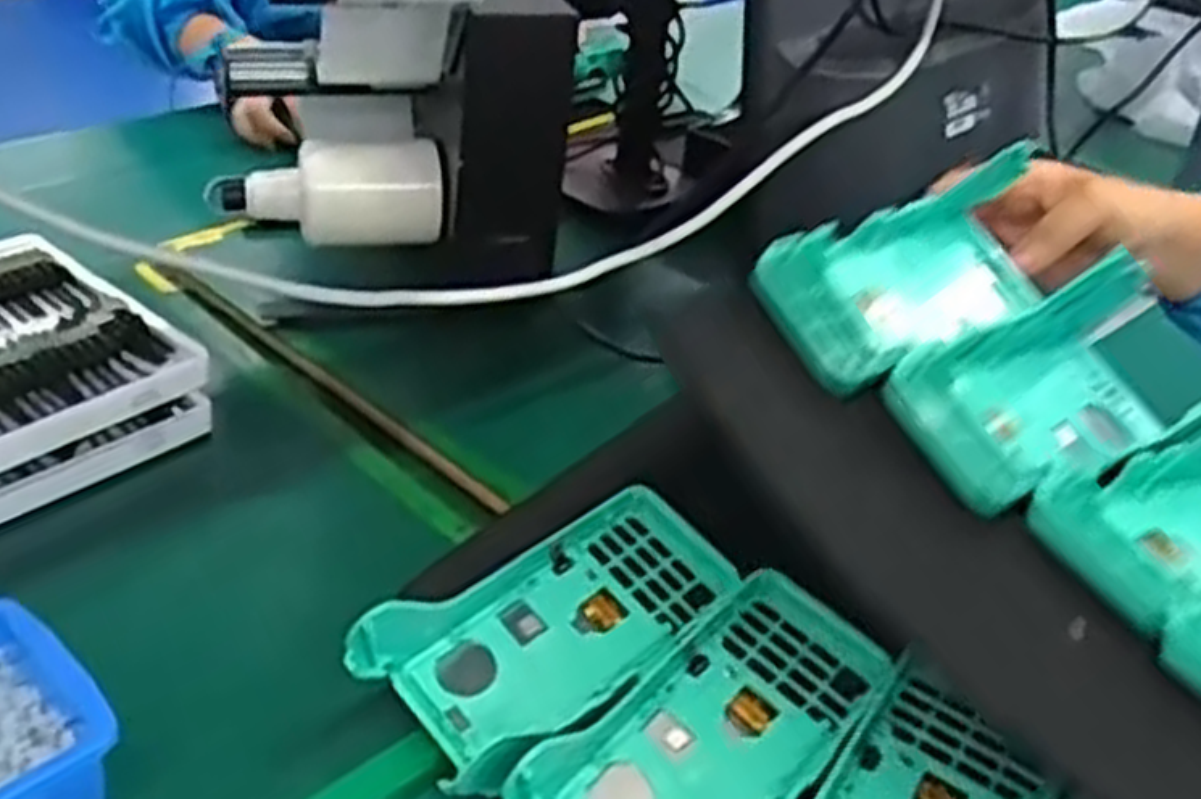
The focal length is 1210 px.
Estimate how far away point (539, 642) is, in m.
0.506
